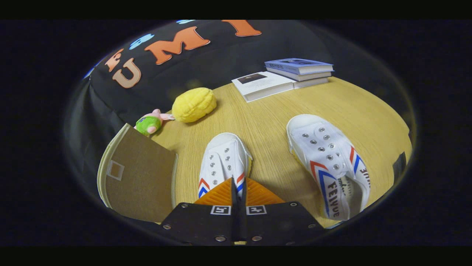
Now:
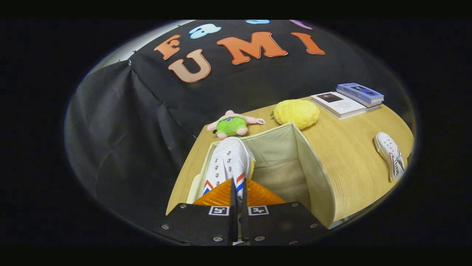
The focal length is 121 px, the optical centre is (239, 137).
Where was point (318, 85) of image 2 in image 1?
[252, 67]
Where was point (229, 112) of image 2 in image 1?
[154, 111]
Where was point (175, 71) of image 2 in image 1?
[117, 80]
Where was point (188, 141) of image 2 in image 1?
hidden
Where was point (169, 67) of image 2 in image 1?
[113, 77]
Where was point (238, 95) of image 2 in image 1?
[168, 92]
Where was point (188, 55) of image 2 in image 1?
[124, 65]
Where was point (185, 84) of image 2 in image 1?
[127, 90]
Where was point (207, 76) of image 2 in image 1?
[140, 80]
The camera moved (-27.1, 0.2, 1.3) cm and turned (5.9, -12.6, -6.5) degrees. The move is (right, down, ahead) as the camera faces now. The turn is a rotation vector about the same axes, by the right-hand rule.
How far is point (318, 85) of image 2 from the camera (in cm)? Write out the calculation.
In image 1: (252, 67)
Lens distortion: too large to triangulate
Depth by eye ≈ 61.8 cm
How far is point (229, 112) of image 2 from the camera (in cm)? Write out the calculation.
In image 1: (154, 111)
Lens distortion: too large to triangulate
Depth by eye ≈ 62.3 cm
